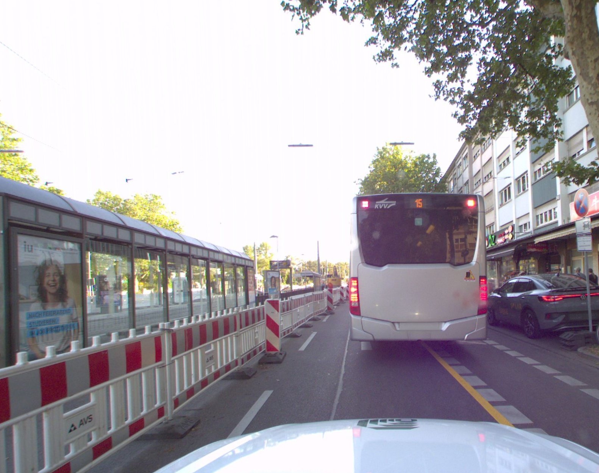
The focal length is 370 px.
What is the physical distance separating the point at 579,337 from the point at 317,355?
5415 mm

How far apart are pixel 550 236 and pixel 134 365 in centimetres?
1698

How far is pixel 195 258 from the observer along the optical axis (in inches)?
498

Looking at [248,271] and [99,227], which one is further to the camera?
[248,271]

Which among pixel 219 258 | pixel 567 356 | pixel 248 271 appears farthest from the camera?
pixel 248 271

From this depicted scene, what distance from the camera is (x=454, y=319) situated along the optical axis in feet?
19.7

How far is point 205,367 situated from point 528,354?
19.5 feet

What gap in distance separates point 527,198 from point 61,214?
2427cm

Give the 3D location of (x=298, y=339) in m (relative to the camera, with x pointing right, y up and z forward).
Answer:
(0.04, -2.69, 9.76)

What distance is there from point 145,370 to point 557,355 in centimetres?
697

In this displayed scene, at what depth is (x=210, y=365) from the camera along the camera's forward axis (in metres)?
5.13

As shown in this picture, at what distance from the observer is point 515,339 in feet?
26.9

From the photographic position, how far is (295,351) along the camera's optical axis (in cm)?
783

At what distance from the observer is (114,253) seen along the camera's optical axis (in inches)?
427

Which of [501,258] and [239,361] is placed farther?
[501,258]

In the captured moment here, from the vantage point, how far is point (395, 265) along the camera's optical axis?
20.8 ft

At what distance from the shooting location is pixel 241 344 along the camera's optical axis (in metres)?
7.25

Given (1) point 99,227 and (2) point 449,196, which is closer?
(2) point 449,196

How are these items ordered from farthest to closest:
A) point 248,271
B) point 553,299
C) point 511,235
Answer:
point 511,235
point 248,271
point 553,299

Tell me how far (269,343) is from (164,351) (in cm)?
355

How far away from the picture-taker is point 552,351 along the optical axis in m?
6.56

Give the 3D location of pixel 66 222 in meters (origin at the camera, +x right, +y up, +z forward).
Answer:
(-3.53, 0.16, 6.84)

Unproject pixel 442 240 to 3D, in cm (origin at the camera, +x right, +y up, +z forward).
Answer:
(256, -4, 620)
